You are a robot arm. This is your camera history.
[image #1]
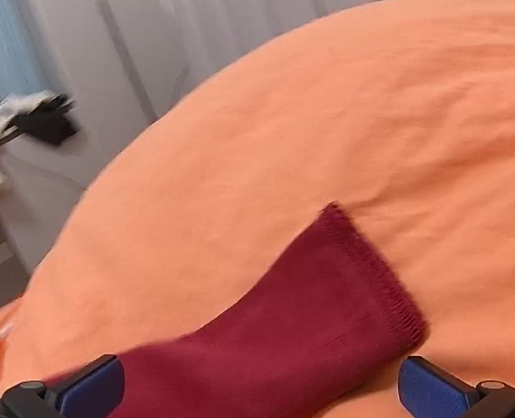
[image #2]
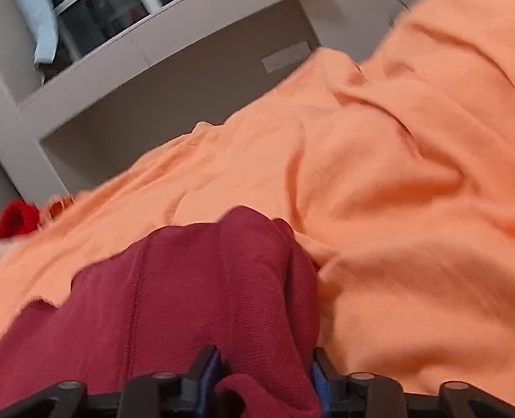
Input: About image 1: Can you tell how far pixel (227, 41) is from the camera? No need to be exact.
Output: The z-distance from the camera to pixel (227, 41) is 1104 millimetres.
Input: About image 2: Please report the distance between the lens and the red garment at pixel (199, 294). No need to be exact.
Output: The range from the camera to the red garment at pixel (199, 294) is 158 millimetres.
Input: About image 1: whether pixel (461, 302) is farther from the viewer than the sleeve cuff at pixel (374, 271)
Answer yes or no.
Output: No
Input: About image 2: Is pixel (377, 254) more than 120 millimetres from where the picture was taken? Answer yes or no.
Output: Yes
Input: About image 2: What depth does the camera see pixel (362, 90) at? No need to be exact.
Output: The camera depth at pixel (362, 90) is 335 millimetres.
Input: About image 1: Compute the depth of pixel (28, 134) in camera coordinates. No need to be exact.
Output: The distance between the lens and pixel (28, 134) is 1486 millimetres.
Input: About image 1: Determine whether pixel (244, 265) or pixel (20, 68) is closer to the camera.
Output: For pixel (244, 265) versus pixel (20, 68), closer to the camera is pixel (244, 265).
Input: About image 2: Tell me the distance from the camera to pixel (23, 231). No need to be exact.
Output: Relative to the camera, pixel (23, 231) sits at a depth of 1320 millimetres.
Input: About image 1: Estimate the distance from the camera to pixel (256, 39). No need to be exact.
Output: The range from the camera to pixel (256, 39) is 1008 millimetres.
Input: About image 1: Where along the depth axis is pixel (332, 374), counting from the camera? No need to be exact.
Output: The camera is separated from pixel (332, 374) by 145 millimetres.
